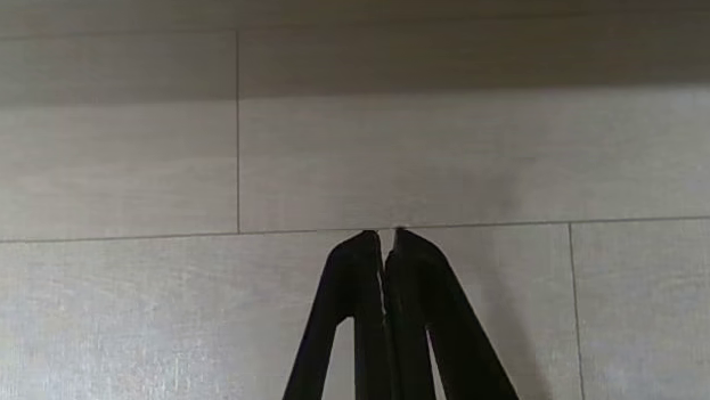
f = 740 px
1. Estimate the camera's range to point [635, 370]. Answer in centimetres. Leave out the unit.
62.2
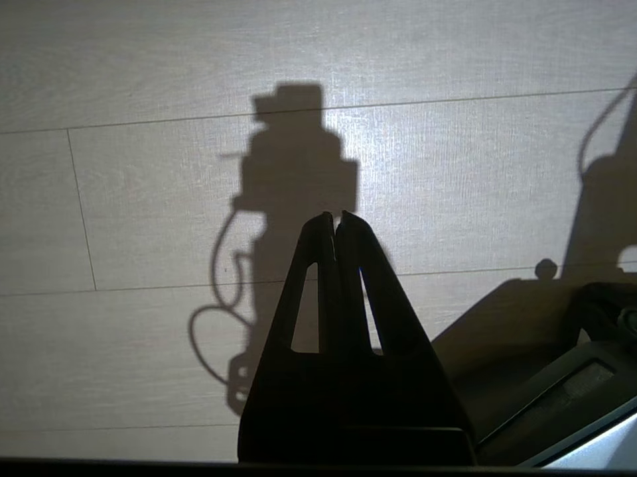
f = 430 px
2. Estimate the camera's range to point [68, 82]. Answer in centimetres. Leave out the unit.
47.3
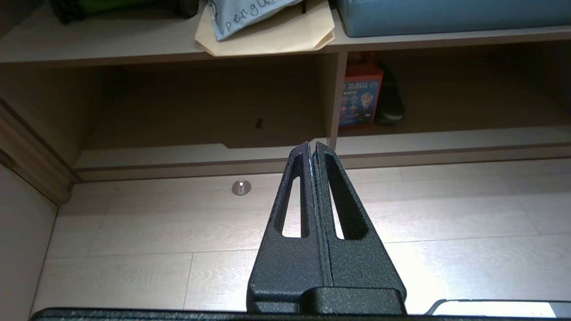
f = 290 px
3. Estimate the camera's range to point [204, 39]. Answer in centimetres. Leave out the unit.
61.0
